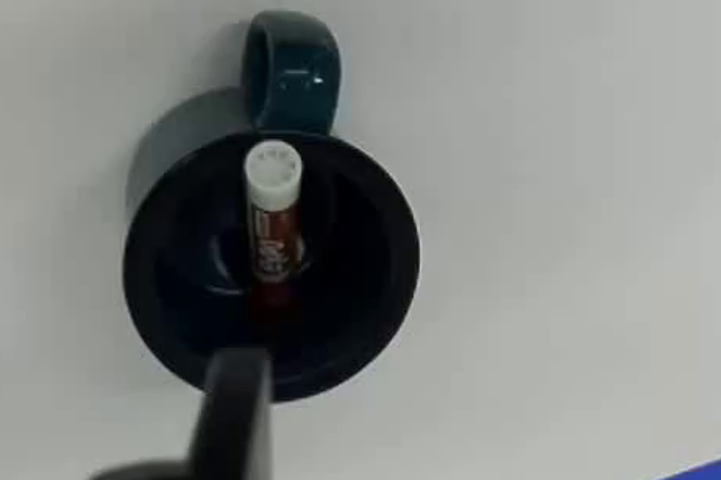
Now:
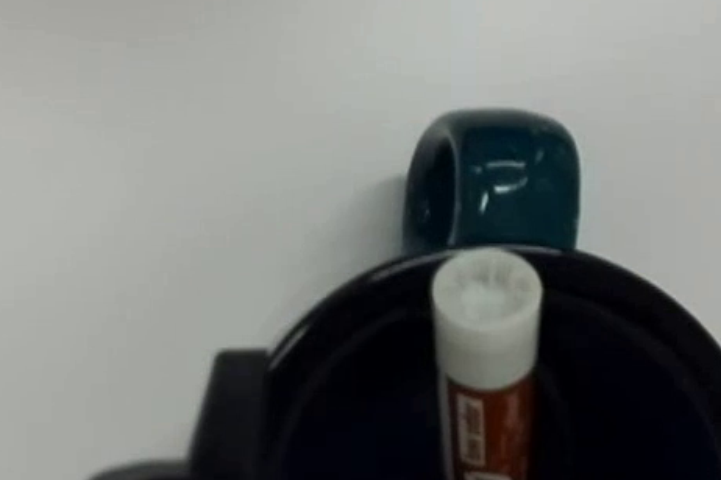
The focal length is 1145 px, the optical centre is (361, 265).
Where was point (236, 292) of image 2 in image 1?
[122, 86]
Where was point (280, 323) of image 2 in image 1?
[149, 107]
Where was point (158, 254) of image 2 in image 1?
[72, 59]
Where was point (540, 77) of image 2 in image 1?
out of view
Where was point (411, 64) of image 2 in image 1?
out of view
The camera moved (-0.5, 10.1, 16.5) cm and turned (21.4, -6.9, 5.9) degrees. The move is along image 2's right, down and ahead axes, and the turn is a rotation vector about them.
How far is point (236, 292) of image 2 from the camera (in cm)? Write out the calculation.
In image 1: (122, 86)
Lens distortion: small
With the camera's turn undone = (122, 86) rotated by (-21.4, 6.9, -5.9) degrees = (267, 537)
Disparity in y = 537 - 292 = 245 px
Pixels from centre = 537 - 265 = 272 px
Depth = (focal length · move down - pixels from centre · move ahead) / disparity = (1145 · 10.1 - 272 · 16.5) / 245 = (11564.5 - 4488) / 245 = 7076.5 / 245 = 28.9 cm
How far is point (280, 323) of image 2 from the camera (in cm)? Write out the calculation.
In image 1: (149, 107)
Lens distortion: small
With the camera's turn undone = (149, 107) rotated by (-21.4, 6.9, -5.9) degrees = (295, 556)
Disparity in y = 556 - 323 = 233 px
Pixels from centre = 556 - 265 = 291 px
Depth = (focal length · move down - pixels from centre · move ahead) / disparity = (1145 · 10.1 - 291 · 16.5) / 233 = (11564.5 - 4801.5) / 233 = 6763 / 233 = 29.0 cm
